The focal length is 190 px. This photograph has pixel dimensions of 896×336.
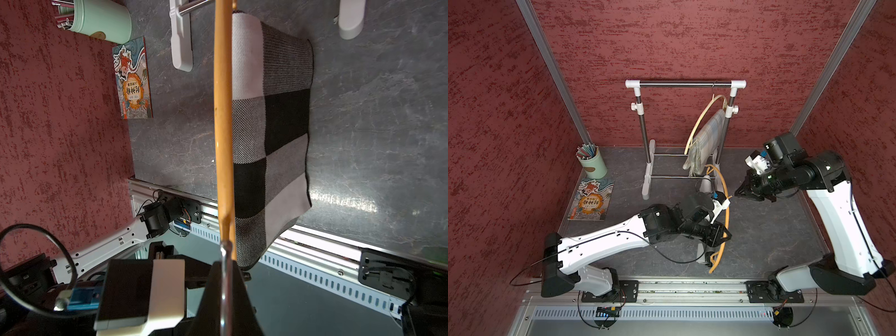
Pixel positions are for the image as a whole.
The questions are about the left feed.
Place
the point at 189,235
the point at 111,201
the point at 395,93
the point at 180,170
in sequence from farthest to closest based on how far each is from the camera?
the point at 111,201 > the point at 189,235 > the point at 180,170 > the point at 395,93

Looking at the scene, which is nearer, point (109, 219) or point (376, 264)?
point (376, 264)

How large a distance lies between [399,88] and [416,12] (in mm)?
95

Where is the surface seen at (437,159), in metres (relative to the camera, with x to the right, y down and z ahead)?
(0.326, -0.012, 0.289)

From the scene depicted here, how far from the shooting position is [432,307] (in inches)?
9.45

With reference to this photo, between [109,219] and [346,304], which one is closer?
[346,304]

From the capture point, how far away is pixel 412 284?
0.969 ft

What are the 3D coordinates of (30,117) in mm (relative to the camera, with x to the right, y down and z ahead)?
(-568, -139, 545)

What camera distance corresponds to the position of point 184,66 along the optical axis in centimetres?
48.2

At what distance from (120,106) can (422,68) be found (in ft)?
2.635

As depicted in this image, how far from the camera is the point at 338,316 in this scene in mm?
425

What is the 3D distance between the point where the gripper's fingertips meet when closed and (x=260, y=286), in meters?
0.512

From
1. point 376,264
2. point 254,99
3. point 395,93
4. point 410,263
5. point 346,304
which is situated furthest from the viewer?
point 346,304

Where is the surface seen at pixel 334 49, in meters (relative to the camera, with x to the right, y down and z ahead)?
(0.193, -0.194, 0.328)

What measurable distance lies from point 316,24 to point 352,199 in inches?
12.15

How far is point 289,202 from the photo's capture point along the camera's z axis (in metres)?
0.351

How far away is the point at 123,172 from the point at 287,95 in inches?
29.08

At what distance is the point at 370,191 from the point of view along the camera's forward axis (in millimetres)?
345

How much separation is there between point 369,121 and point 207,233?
489 mm

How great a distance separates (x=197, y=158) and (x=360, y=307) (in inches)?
19.52

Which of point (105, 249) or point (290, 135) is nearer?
point (290, 135)

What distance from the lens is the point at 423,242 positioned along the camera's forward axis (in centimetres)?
32.1

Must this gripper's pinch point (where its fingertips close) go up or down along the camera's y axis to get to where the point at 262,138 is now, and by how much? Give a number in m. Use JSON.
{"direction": "up", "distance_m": 0.086}

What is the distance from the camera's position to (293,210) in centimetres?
37.4

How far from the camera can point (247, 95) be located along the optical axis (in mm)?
214

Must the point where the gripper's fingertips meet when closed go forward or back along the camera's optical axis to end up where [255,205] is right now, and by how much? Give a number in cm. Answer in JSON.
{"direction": "forward", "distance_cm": 15.7}

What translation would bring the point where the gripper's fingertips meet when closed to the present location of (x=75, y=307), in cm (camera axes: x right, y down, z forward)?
(-14.0, 7.4, 8.2)
